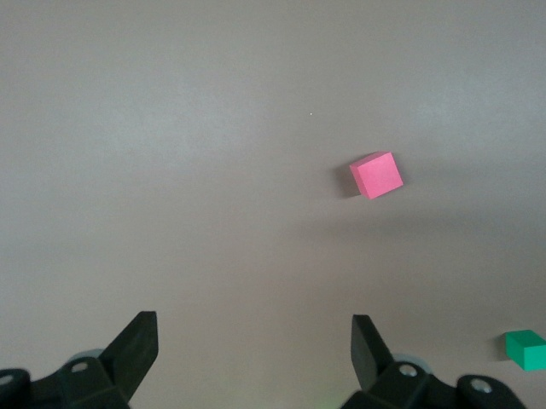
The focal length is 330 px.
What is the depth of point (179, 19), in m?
0.554
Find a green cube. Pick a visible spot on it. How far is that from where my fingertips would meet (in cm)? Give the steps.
Where the fingertips would meet: pixel (254, 333), depth ≈ 16.4 cm
Green cube: pixel (525, 347), depth ≈ 60.4 cm
Ahead = object depth - fingertip depth = 60.4 - 16.4 = 44.0 cm
Right of the fingertips ≈ 47.1 cm
Down from the fingertips ≈ 19.4 cm
Straight-line distance = sqrt(ahead^2 + right^2 + down^2) = sqrt(44.0^2 + 47.1^2 + 19.4^2) = 67.3 cm
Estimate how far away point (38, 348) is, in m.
0.672
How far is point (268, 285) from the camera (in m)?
0.639
